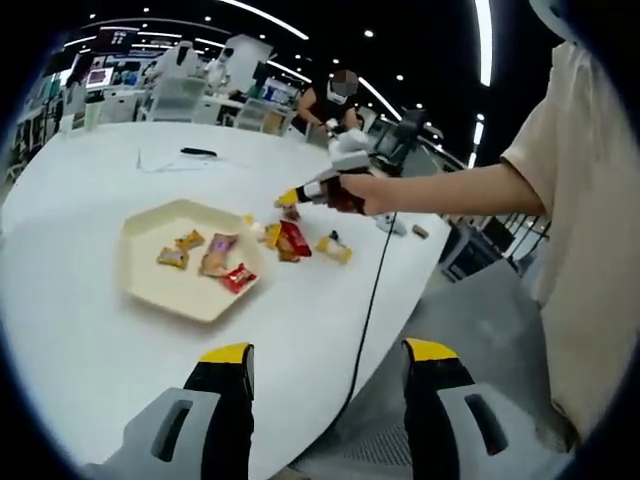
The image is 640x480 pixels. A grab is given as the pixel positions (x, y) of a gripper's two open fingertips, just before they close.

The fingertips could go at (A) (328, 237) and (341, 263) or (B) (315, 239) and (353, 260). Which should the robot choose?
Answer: B

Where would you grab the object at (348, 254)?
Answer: [[316, 240], [351, 260]]

